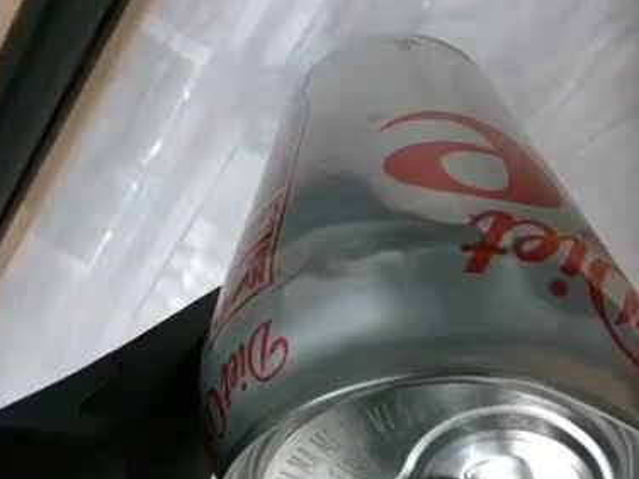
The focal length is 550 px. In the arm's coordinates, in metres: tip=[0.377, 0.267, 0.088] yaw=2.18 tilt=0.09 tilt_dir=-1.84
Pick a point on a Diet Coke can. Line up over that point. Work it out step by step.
Diet Coke can: pixel (434, 293)
Going straight down, the gripper lands at: (395, 308)
Offset right in the picture ≈ 0.003 m
Offset up in the picture ≈ 0.022 m
Picture right, in the arm's axes = (cos(yaw), sin(yaw)) = (cos(2.18), sin(2.18)) = (-0.572, 0.820)
Picture up, in the arm's axes = (-sin(yaw), cos(yaw)) = (-0.820, -0.572)
Move = offset right × picture right + offset up × picture up = 0.003 × (-0.572, 0.820) + 0.022 × (-0.820, -0.572) = (-0.020, -0.010) m
Goal = tip + move = (0.377, 0.267) + (-0.020, -0.010) = (0.357, 0.257) m
Length of the move = √((-0.020)² + (-0.010)²) = 0.022 m
Already lined up (within 0.02 m)? 0.022 ≥ 0.02, so no
